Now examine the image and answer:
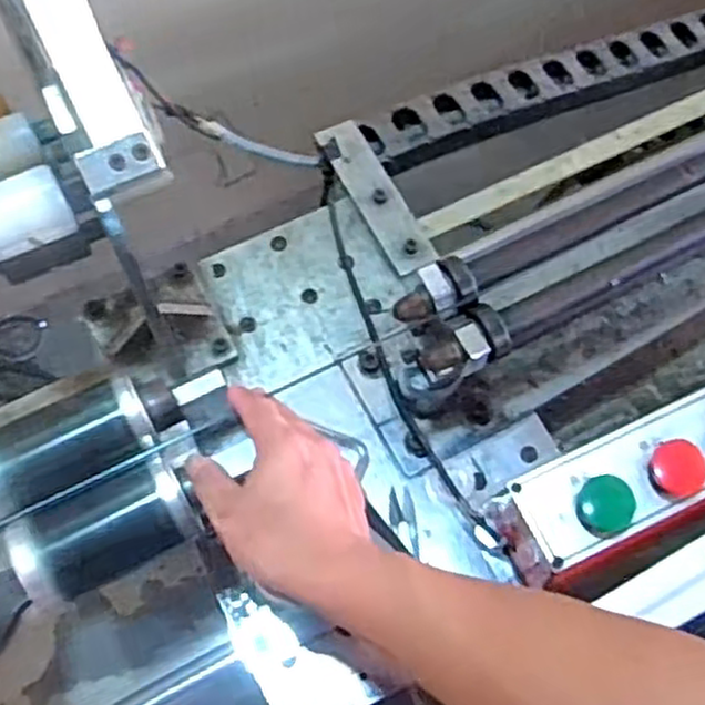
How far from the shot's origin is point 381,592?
40.9 cm

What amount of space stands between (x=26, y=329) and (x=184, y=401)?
1073 millimetres

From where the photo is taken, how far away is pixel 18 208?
49.4cm

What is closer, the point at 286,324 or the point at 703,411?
the point at 703,411

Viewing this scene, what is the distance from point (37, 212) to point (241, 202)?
3.525 ft

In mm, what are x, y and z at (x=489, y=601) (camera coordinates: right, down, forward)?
(63, 114, 380)

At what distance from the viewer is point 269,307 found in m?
0.74

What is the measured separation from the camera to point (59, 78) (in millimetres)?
506

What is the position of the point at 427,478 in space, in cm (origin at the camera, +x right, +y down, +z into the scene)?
(6.0, 10.2, 67.6)

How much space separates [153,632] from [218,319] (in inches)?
10.81

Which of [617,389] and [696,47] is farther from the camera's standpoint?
[696,47]

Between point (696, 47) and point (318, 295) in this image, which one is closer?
point (318, 295)

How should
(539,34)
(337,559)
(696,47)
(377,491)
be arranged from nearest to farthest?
(337,559), (377,491), (696,47), (539,34)

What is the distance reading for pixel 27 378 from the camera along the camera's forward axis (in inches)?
60.56

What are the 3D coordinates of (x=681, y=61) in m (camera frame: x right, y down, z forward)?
(0.363, -0.320, 0.947)

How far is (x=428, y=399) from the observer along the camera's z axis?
674 millimetres

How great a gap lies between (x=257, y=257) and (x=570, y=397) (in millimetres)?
316

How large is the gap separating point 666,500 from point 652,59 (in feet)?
1.83

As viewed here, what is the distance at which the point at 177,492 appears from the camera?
19.72 inches

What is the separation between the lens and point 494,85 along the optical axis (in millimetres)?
861

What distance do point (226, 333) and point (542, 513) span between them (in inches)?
11.74

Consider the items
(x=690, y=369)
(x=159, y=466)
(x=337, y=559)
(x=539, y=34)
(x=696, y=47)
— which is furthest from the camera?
(x=539, y=34)

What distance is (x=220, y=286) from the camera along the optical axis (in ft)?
2.45
